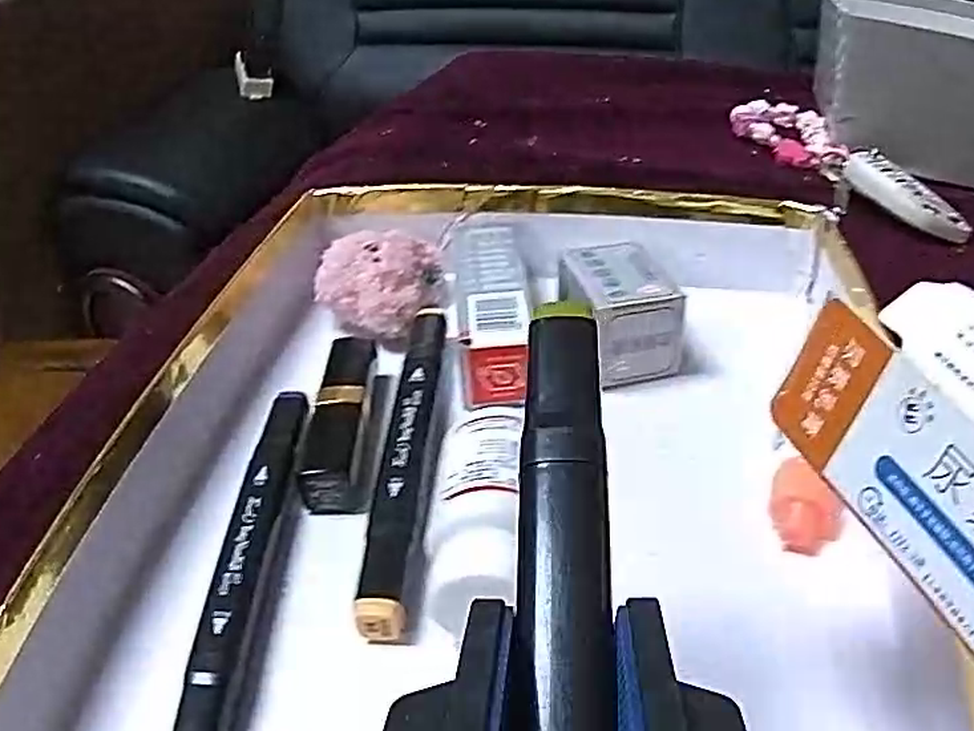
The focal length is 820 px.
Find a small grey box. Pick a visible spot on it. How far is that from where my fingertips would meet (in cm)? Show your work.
Where the fingertips would meet: at (555, 634), depth ≈ 13.1 cm
Small grey box: at (625, 314), depth ≈ 28.0 cm
Forward = object depth - fingertip depth = 28.0 - 13.1 = 14.9 cm
Right of the fingertips ≈ 2.4 cm
Down from the fingertips ≈ -7.2 cm
Distance = sqrt(forward^2 + right^2 + down^2) = sqrt(14.9^2 + 2.4^2 + (-7.2)^2) = 16.7 cm
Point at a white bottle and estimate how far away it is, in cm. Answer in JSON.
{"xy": [477, 479], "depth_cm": 21.2}
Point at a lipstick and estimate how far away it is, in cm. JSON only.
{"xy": [338, 424], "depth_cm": 25.6}
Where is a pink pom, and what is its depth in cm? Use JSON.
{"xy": [375, 278], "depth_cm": 31.0}
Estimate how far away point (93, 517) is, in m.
0.202
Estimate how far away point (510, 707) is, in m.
0.112
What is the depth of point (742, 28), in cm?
129.7
